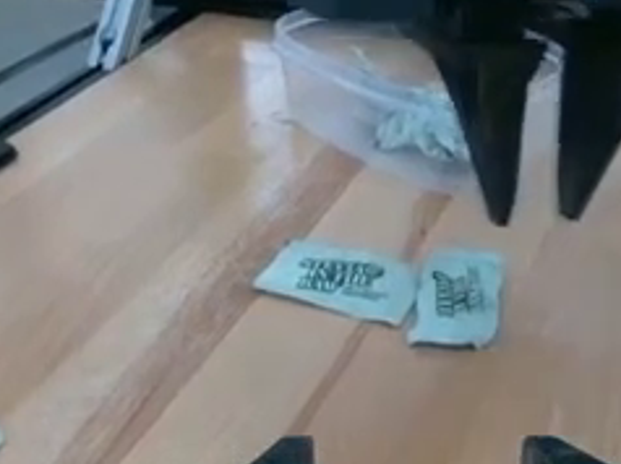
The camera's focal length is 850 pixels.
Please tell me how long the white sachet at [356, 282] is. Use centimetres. 6.0
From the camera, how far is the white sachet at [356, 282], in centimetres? 33.0
